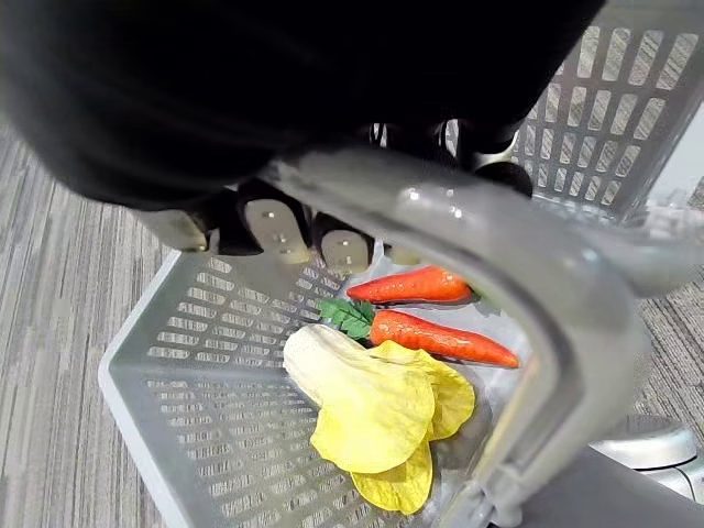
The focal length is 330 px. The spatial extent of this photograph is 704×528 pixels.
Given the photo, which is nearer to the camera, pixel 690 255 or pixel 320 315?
pixel 690 255

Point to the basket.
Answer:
(199, 364)

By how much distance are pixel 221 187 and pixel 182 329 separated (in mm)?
229

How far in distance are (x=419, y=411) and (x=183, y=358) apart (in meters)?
0.199

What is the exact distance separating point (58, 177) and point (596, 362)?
0.102m

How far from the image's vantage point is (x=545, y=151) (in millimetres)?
271

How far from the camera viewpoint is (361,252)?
3.57 inches

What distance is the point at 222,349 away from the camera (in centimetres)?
29.5

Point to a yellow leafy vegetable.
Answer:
(369,413)

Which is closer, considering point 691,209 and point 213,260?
point 691,209

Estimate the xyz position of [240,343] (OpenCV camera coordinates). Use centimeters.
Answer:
(-9.4, 6.1, 30.5)

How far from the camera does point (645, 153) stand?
196 millimetres

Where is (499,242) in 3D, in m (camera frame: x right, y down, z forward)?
(0.024, -0.005, 0.050)

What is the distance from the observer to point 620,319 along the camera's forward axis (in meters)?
0.050

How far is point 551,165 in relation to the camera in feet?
0.897

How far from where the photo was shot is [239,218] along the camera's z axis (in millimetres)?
90

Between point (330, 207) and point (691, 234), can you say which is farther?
point (691, 234)

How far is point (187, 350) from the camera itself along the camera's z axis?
0.274m
